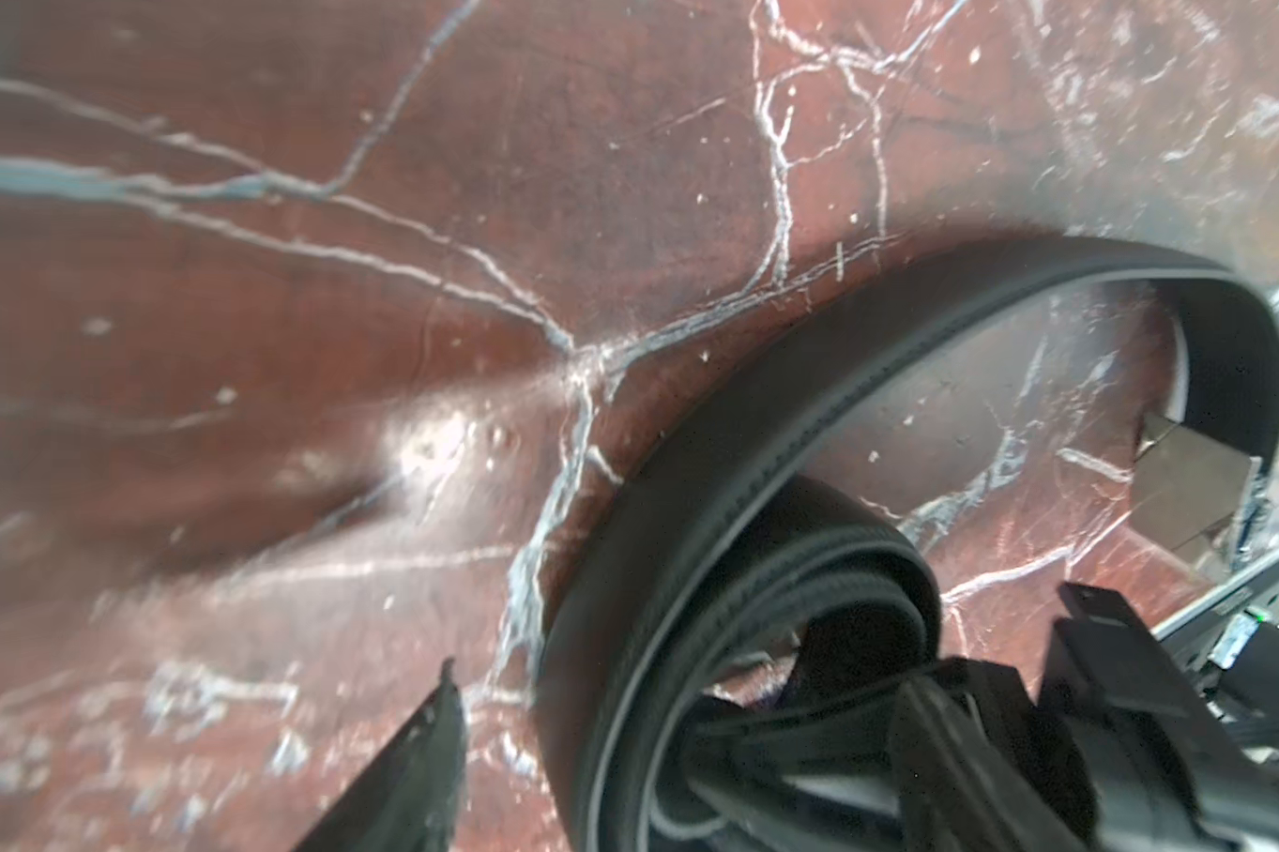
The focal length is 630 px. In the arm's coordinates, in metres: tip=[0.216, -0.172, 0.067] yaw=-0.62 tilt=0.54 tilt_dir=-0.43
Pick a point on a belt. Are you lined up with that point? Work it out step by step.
Belt: pixel (677, 600)
Where the gripper would land: (556, 516)
Error right in the picture ≈ 0.015 m
Error up in the picture ≈ -0.007 m
Picture right, in the arm's axes = (cos(yaw), sin(yaw)) = (cos(-0.62), sin(-0.62)) = (0.814, -0.581)
Picture up, in the arm's axes = (-sin(yaw), cos(yaw)) = (0.581, 0.814)
Move = error right × picture right + error up × picture up = 0.015 × (0.814, -0.581) + (-0.007) × (0.581, 0.814) = (0.008, -0.014) m
New position = tip + move = (0.216, -0.172) + (0.008, -0.014) = (0.224, -0.186) m
Length of the move = √(0.008² + (-0.014)²) = 0.016 m
Lined up (within 0.02 m)? 0.016 < 0.02, so yes
